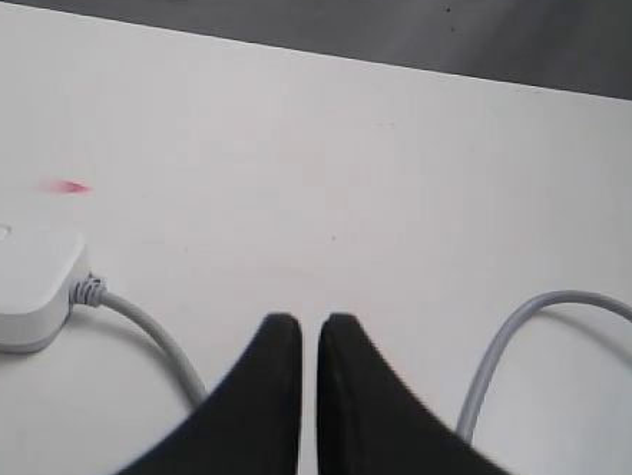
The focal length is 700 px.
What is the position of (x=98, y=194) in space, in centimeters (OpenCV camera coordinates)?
(-14.3, -2.8, 46.0)

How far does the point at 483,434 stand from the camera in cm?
34.4

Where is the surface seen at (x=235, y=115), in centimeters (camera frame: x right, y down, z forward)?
(-6.6, -9.9, 57.1)

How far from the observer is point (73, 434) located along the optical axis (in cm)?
31.5

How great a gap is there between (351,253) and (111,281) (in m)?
0.146

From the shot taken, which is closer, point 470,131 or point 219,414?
point 219,414

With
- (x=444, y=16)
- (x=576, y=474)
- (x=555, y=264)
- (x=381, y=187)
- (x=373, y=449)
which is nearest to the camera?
(x=373, y=449)

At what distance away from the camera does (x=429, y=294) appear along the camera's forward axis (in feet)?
1.373

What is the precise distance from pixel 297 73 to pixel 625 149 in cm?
29.2

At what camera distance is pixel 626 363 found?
1.290 feet

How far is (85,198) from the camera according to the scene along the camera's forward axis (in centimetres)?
45.6

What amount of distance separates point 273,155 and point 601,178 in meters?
0.256

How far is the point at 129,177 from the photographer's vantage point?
1.579 ft

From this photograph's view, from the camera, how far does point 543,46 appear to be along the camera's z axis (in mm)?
1216

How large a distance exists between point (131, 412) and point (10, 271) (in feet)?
0.305

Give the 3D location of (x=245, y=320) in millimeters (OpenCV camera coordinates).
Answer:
(-38, 45, 384)

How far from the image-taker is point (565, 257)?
0.466m

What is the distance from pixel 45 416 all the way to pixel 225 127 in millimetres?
292

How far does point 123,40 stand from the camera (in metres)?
0.665

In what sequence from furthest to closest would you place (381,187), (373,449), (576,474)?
1. (381,187)
2. (576,474)
3. (373,449)

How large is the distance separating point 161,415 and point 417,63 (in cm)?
103.7

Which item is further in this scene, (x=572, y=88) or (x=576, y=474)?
(x=572, y=88)
